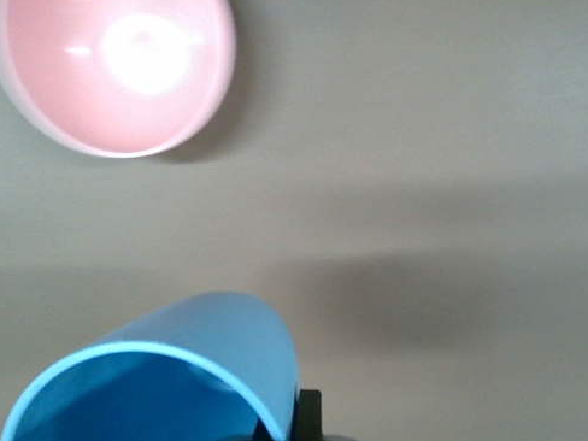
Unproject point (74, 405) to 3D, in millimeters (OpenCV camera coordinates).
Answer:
(-73, 62, 157)

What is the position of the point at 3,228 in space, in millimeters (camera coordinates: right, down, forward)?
(-220, 6, 368)

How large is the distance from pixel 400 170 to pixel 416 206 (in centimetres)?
3.1

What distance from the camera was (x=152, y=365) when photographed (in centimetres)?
20.3

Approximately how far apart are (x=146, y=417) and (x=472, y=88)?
300 mm

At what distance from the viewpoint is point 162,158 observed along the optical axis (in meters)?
0.356

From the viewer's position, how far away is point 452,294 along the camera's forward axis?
367 mm

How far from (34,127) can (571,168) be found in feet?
1.319

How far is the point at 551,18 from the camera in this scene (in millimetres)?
328

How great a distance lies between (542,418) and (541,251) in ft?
0.507

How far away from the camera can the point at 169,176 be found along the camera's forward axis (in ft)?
1.172

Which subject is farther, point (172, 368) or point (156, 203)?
point (156, 203)

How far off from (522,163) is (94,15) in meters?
0.324

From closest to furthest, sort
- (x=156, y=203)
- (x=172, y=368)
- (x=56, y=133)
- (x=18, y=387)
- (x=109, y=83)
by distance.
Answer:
(x=172, y=368) < (x=56, y=133) < (x=109, y=83) < (x=156, y=203) < (x=18, y=387)

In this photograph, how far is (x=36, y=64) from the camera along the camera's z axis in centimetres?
31.7

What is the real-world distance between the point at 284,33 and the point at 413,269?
0.200 m

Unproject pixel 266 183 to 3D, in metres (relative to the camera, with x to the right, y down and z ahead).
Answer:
(-0.020, -0.027, 0.356)

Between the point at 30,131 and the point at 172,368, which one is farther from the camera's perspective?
the point at 30,131

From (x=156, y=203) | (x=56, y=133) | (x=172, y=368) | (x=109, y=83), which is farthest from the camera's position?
(x=156, y=203)

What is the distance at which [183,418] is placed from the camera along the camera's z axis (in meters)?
0.205

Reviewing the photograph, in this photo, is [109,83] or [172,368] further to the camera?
[109,83]

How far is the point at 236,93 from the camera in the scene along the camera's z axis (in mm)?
345

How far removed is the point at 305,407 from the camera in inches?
5.49
